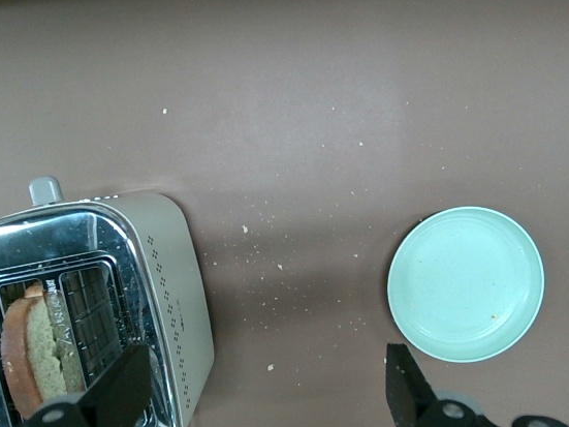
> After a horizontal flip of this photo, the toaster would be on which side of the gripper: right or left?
right
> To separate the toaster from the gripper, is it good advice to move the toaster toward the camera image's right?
no
